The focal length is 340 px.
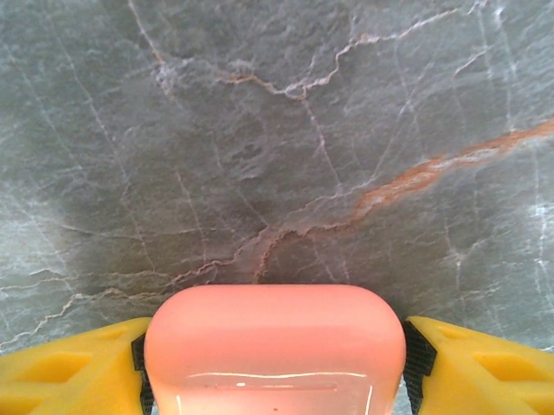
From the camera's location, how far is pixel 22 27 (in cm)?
6.2

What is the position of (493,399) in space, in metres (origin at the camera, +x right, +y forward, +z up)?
(0.035, 0.055, -0.032)

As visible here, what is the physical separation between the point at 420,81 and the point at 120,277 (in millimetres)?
83

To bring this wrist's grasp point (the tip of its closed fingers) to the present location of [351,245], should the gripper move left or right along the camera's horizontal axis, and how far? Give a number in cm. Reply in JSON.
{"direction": "right", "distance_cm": 1.7}

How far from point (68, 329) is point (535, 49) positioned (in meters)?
0.128

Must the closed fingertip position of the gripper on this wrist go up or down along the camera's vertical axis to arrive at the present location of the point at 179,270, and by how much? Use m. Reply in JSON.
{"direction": "up", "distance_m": 0.019}

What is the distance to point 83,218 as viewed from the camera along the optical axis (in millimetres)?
78

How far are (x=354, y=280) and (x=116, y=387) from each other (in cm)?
5.8

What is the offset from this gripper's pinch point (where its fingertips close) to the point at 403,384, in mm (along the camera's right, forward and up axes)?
(37, 8, -19)

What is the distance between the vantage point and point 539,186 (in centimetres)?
7.6

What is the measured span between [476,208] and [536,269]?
1.01 inches

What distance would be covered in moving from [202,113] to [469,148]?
5.7cm

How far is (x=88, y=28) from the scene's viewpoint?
0.063 m

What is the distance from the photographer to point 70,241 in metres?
0.081

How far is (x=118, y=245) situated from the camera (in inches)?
3.21

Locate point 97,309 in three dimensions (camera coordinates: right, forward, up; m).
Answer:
(-0.049, 0.089, -0.028)

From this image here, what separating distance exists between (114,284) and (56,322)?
0.022 metres

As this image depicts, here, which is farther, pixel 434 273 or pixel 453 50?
pixel 434 273

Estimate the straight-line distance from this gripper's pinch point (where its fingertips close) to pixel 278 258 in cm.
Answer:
2.4

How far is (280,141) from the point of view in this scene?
7.1cm

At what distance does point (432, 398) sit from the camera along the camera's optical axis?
0.075 metres

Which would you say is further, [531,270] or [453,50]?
[531,270]

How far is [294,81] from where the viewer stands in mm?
67

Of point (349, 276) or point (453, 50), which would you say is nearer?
point (453, 50)

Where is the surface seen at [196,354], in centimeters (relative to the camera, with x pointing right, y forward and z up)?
(-1.7, 6.8, -3.0)
